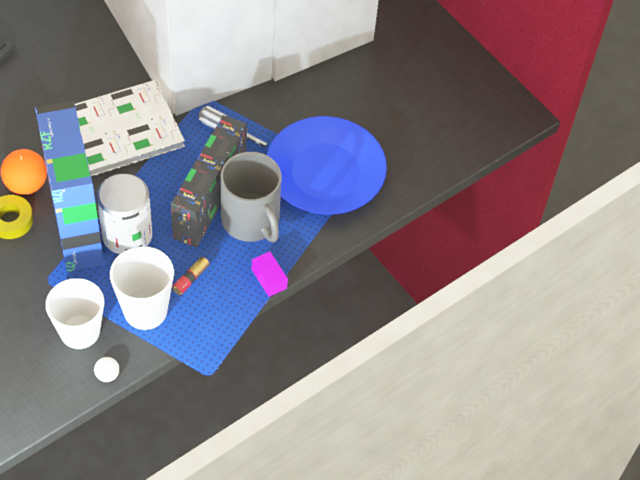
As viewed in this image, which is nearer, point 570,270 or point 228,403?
point 570,270

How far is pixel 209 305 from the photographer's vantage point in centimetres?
205.7

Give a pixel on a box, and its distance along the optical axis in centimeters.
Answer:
(70,185), 190.7 centimeters

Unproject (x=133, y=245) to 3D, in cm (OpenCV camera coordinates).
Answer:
(-27.2, 0.8, 207.3)

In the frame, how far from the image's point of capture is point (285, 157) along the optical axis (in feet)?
7.204

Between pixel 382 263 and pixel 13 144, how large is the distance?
114.8 centimetres

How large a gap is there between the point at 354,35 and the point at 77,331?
2.292 ft

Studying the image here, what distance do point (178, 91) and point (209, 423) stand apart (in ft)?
3.092

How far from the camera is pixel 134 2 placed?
2190 mm

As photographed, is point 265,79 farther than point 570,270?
Yes

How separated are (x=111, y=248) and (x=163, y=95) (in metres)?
0.297

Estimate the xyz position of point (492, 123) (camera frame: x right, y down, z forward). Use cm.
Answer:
(27.5, -18.6, 226.8)

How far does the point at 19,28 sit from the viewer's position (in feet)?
7.622

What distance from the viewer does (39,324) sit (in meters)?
2.027

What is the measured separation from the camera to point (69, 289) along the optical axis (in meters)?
1.988

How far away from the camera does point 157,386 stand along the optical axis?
2.957 metres

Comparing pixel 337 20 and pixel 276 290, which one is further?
pixel 337 20

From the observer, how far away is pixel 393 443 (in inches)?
64.91

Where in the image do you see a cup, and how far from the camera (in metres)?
(141, 282), 2.038 metres
